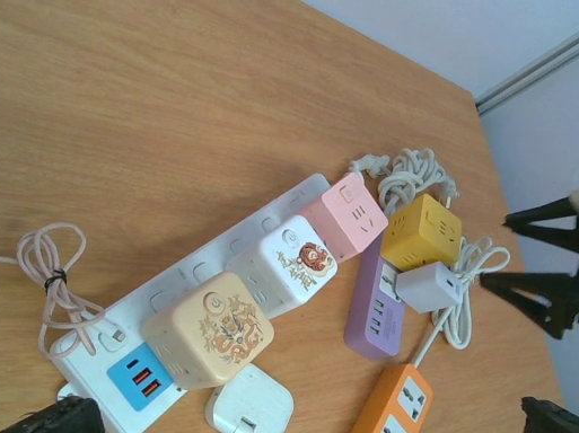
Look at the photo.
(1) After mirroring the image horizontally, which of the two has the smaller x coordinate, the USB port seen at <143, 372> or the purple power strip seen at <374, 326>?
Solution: the purple power strip
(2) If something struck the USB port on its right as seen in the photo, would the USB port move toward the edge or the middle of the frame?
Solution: the edge
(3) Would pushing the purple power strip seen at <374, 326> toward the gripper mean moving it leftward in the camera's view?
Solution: yes
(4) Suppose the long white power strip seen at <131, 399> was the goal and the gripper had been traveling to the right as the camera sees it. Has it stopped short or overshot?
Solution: overshot
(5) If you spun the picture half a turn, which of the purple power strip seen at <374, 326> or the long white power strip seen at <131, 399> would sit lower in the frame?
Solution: the purple power strip
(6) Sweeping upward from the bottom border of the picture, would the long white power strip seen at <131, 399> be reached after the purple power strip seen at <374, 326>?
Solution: no
